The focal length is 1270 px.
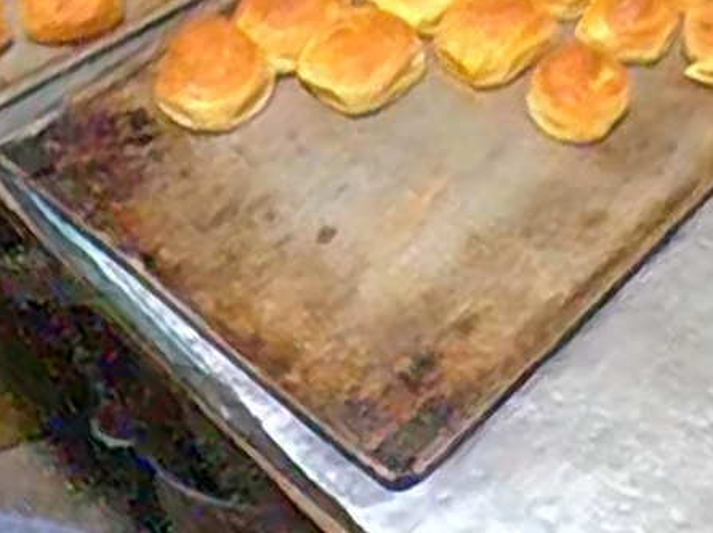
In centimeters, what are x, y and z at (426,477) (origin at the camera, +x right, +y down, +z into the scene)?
(3.5, 10.5, 62.9)

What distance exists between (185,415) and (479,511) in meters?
0.166

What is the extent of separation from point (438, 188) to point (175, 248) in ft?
0.505

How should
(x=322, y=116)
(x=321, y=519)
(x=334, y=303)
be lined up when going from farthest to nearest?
1. (x=322, y=116)
2. (x=334, y=303)
3. (x=321, y=519)

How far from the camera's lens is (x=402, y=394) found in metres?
0.657

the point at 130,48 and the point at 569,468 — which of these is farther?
the point at 130,48

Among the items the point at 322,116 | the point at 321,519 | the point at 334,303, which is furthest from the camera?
the point at 322,116

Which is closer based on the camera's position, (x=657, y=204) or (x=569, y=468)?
(x=569, y=468)

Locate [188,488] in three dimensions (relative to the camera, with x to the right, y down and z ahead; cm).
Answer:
(-8.6, 11.5, 66.2)

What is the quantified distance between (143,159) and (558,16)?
0.274 meters

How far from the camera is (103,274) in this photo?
28.62 inches

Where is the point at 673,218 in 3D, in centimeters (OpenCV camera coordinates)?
(18.5, -2.8, 72.7)

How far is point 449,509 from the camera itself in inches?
24.41

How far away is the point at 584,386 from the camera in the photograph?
664 mm

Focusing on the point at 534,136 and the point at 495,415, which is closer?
the point at 495,415

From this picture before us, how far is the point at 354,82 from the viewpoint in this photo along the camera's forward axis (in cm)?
77.3

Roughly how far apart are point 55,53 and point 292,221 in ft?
0.654

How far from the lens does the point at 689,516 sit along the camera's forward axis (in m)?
0.613

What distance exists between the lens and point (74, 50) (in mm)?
810

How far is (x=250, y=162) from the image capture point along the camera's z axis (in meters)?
0.761

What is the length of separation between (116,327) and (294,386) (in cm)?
11.5

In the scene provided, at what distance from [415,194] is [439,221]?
0.077 feet

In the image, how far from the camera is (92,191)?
74.7 centimetres
